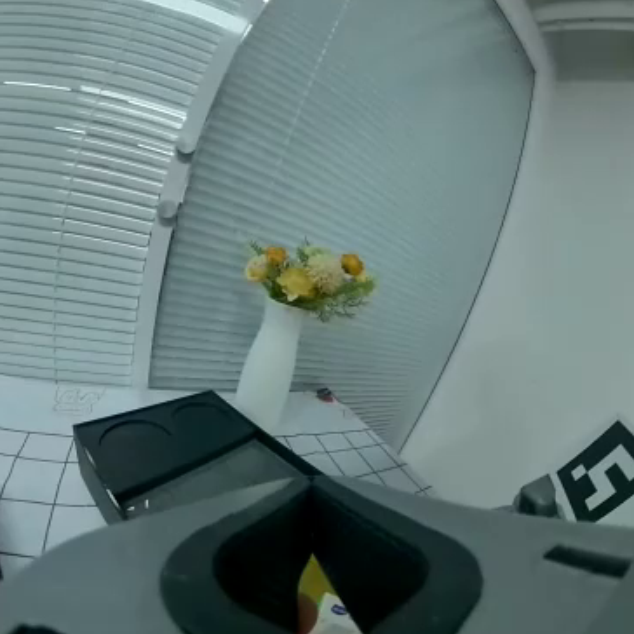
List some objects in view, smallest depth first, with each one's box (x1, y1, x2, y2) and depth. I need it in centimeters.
1. black tray: [73, 392, 319, 521]; 24.3 cm
2. yellow flower bouquet: [244, 240, 376, 322]; 38.4 cm
3. white vase: [235, 298, 308, 432]; 44.1 cm

